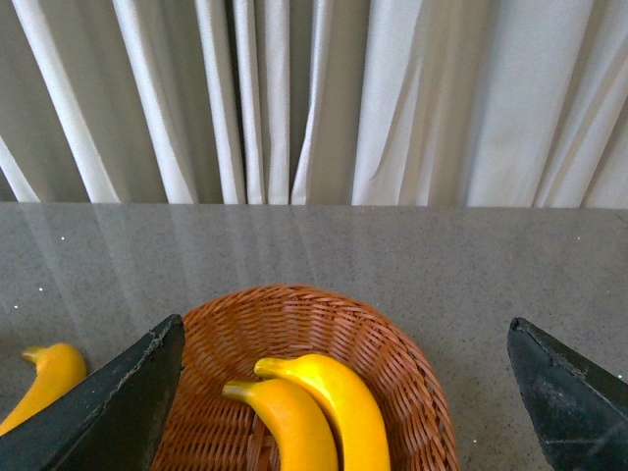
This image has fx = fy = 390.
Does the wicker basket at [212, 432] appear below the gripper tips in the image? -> Yes.
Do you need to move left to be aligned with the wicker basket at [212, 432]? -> Yes.
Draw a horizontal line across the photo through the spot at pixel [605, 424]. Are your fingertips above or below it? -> The fingertips appear above the spot at pixel [605, 424] in the photo.
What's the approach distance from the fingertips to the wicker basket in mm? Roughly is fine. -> I'd say 112 mm.
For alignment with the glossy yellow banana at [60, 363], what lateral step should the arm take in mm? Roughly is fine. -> 231 mm to the left or so.
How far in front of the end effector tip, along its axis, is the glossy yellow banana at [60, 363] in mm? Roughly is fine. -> 162 mm along the approach axis.
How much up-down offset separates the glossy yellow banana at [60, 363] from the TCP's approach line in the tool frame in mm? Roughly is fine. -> Move 194 mm down.
